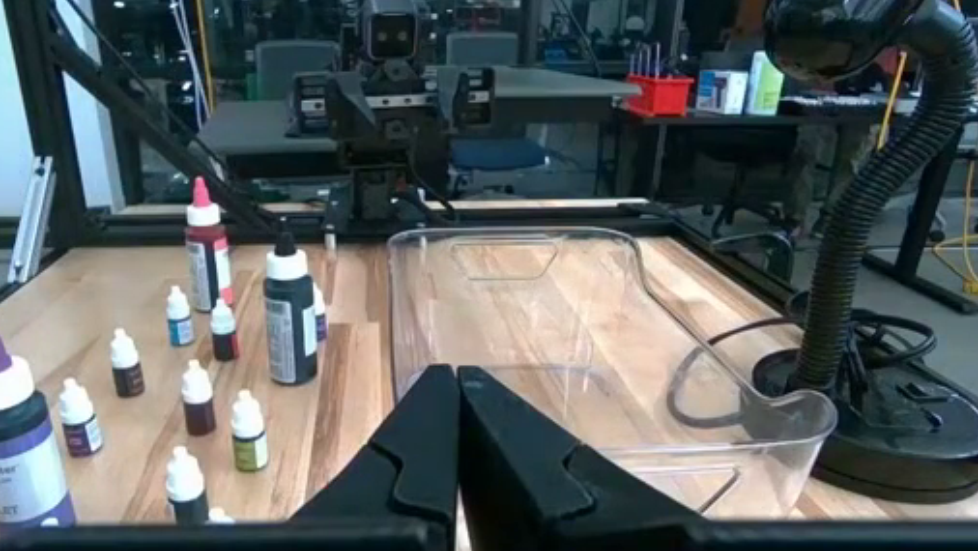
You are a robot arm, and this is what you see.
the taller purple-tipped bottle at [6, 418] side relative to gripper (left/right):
left
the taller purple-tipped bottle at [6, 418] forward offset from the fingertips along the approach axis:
14.7cm
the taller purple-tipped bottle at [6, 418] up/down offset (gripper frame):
down 10.3cm
